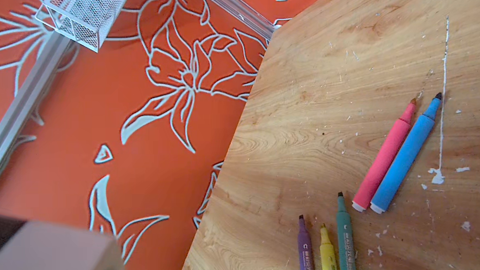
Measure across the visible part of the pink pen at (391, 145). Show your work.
Real size ≈ 12.3 cm
Opposite edges: (357, 210), (416, 99)
Size in pixels = sqrt((416 - 357)^2 + (210 - 99)^2) = 126 px
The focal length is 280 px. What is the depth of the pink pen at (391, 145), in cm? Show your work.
Depth = focal length * real size / size in pixels = 280 * 12.3 / 126 = 27.3 cm
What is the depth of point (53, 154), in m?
0.589
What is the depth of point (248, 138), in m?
0.646
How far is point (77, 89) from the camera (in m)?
0.616
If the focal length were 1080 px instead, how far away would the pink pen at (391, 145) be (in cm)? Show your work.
Depth = focal length * real size / size in pixels = 1080 * 12.3 / 126 = 105.4 cm
